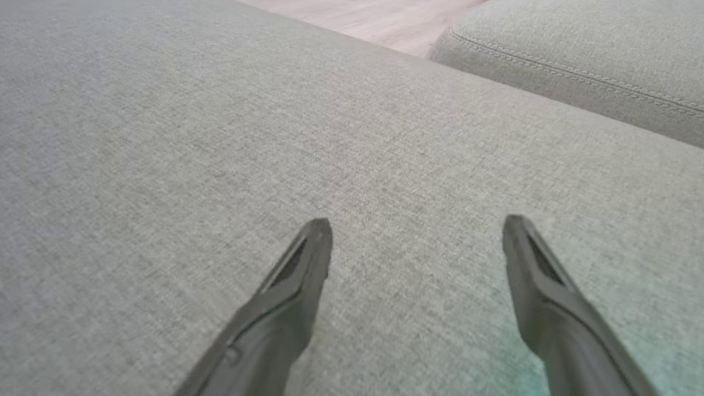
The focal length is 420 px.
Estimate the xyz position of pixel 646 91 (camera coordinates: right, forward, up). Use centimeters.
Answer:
(25.7, 33.7, 9.4)

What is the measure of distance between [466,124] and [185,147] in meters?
0.117

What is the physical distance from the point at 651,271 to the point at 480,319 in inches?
2.34

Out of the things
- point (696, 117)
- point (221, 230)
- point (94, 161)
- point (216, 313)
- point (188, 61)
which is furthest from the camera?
point (696, 117)

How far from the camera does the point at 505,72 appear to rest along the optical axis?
406 mm

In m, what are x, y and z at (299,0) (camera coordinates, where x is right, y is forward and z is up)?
(-0.200, 1.674, 0.765)

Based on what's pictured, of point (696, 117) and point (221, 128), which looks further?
point (696, 117)

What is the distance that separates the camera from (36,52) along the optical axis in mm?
244

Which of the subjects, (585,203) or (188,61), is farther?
(188,61)

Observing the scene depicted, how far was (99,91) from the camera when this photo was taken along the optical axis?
205mm

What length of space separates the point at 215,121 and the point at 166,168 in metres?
0.035

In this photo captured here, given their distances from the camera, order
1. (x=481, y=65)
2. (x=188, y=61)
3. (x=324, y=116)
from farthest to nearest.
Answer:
(x=481, y=65) > (x=188, y=61) > (x=324, y=116)

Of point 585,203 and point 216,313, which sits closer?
point 216,313

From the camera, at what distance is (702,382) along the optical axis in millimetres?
90

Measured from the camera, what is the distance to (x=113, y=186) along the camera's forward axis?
149 mm

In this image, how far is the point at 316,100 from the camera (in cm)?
20.0

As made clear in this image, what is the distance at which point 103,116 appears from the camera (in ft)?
0.612

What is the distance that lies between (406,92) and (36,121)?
158 millimetres

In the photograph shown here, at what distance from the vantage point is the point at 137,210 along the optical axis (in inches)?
5.51

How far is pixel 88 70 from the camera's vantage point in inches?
8.82

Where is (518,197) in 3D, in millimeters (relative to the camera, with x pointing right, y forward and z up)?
(59, 144, 0)

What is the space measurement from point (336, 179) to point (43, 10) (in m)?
0.288

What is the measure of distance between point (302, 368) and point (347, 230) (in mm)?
45
